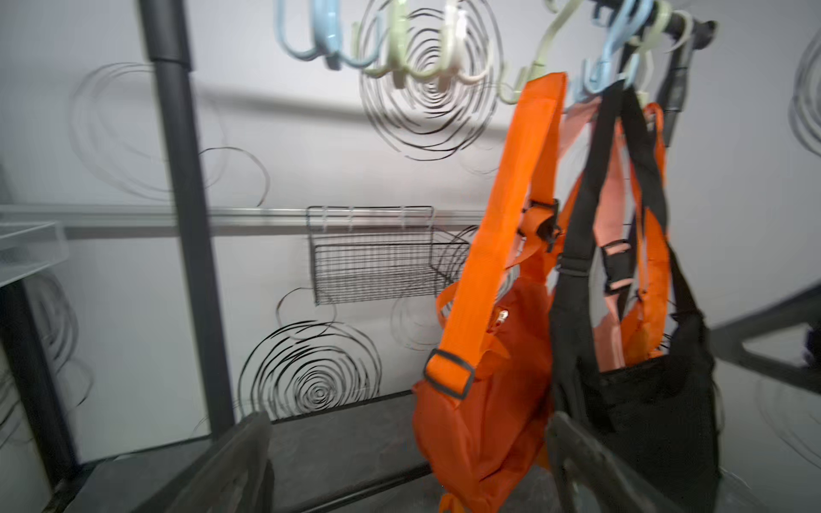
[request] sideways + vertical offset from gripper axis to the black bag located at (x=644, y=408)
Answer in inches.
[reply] right by 10.8, then down by 8.1
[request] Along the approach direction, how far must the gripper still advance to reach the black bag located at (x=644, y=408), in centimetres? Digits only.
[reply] 16.1
